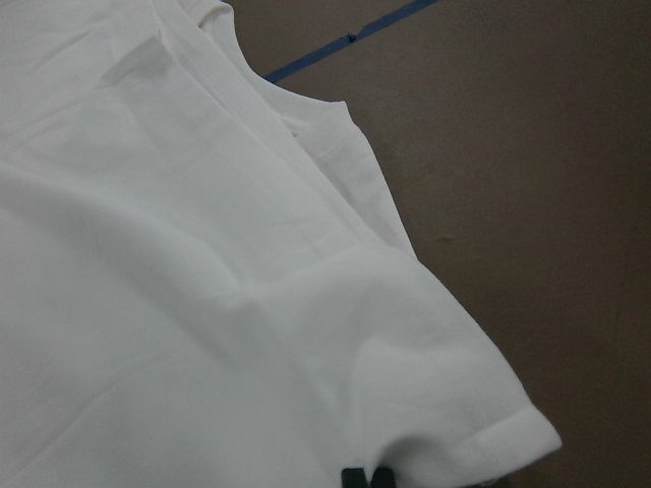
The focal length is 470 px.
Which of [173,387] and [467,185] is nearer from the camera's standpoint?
[173,387]

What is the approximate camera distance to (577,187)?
24.2 cm

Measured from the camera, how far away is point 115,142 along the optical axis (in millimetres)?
321

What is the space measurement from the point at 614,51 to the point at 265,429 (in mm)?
282

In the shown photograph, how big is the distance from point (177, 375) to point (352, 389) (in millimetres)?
98

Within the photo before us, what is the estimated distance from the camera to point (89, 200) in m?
0.293

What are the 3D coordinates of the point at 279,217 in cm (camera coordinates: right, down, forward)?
(-2.6, -1.4, 25.7)

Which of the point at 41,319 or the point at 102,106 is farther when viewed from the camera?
the point at 102,106

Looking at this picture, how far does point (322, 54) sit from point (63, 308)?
0.230 meters

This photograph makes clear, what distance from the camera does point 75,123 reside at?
342mm

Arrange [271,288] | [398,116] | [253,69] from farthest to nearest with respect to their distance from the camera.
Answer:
[253,69] > [398,116] > [271,288]

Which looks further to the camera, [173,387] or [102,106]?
[102,106]

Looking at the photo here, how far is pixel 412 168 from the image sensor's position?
268 millimetres

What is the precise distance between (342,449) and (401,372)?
0.040 metres

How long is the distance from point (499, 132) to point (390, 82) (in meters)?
0.077

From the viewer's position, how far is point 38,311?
276 mm

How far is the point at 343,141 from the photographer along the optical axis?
11.23 inches

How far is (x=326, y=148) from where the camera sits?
0.285m

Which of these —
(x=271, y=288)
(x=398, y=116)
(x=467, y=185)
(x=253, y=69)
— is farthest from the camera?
(x=253, y=69)

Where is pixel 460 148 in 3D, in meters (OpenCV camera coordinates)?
(0.076, -0.053, 0.267)

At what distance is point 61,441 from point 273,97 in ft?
0.764

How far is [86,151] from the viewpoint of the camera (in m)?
0.324

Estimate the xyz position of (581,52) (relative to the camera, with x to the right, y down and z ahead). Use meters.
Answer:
(0.150, -0.112, 0.276)
